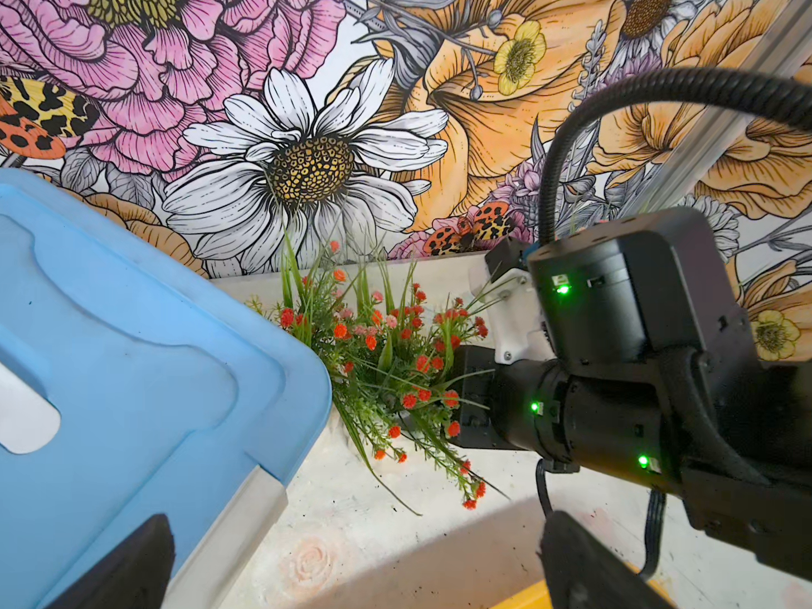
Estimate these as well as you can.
What is the lateral distance, with direction, from the gripper tips to the orange-flowered potted gypsophila? Give it in m.
Answer:
right by 0.018 metres
Do you know how far the fingertips are from the blue-lidded box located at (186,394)?
(A) 0.154 metres
(B) 0.254 metres
Answer:
(A) 0.154 metres
how far do I still have to push forward to be even with the orange-flowered potted gypsophila
(A) 0.173 metres
(B) 0.272 metres
Answer:
(A) 0.173 metres
